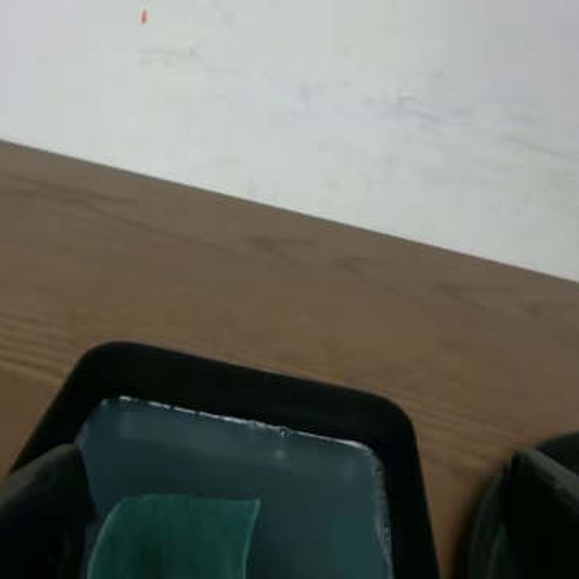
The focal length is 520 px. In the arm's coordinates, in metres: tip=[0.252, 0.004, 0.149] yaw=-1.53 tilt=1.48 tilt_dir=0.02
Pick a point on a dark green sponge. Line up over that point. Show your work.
Dark green sponge: pixel (172, 536)
Going straight down, the gripper lands: below the image
Offset right in the image ≈ -0.020 m
Offset up in the image ≈ 0.071 m
Image right, in the arm's axes = (cos(yaw), sin(yaw)) = (cos(-1.53), sin(-1.53)) = (0.041, -0.999)
Image up, in the arm's axes = (-sin(yaw), cos(yaw)) = (0.999, 0.041)
Move = offset right · image right + offset up · image up = -0.020 · (0.041, -0.999) + 0.071 · (0.999, 0.041) = (0.070, 0.023) m
Target = tip + move = (0.252, 0.004) + (0.070, 0.023) = (0.322, 0.027) m
Distance to move = √(0.070² + 0.023²) = 0.074 m
Already lined up (within 0.02 m)? 0.074 ≥ 0.02, so no
